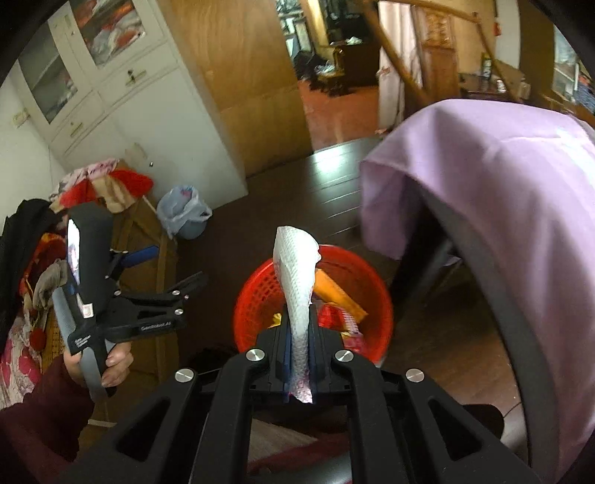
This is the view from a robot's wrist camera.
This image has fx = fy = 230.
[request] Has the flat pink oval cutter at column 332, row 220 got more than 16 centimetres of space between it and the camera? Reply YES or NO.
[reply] I can't find the flat pink oval cutter in this picture.
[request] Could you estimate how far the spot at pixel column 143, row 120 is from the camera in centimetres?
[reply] 72.4 centimetres.
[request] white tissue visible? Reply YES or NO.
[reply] YES.
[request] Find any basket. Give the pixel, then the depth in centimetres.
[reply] column 257, row 294, 33.7 centimetres
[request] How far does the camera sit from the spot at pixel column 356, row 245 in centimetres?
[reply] 99.1 centimetres.
